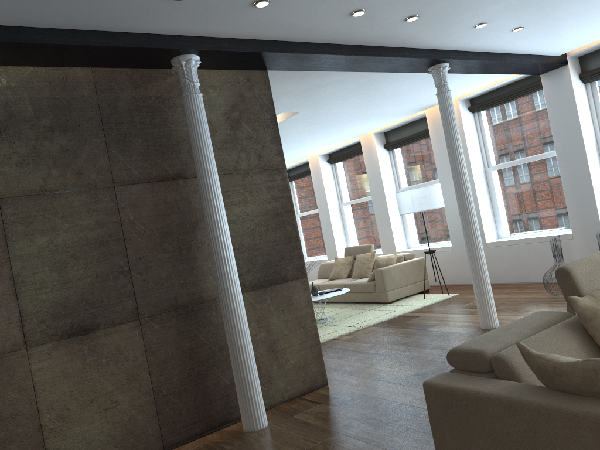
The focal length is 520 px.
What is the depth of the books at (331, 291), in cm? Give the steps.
Opposite edges: (318, 293), (341, 288)
Actual size ≈ 36.8 cm
Size in pixels = sqrt((341 - 318)^2 + (293 - 288)^2) = 24 px
Distance = focal length * actual size / size in pixels = 520 * 36.8 / 24 = 797.3 cm
